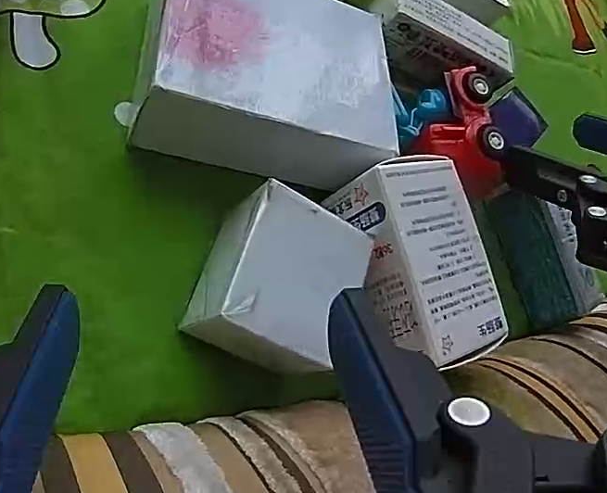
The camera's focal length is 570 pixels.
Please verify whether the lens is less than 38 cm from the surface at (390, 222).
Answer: Yes
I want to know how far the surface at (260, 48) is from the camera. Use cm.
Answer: 17.9 cm
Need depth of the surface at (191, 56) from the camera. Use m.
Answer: 0.164 m
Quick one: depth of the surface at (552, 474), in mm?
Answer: 77 mm
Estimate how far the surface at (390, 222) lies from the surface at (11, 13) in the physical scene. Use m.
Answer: 0.148 m
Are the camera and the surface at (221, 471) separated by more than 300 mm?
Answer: No
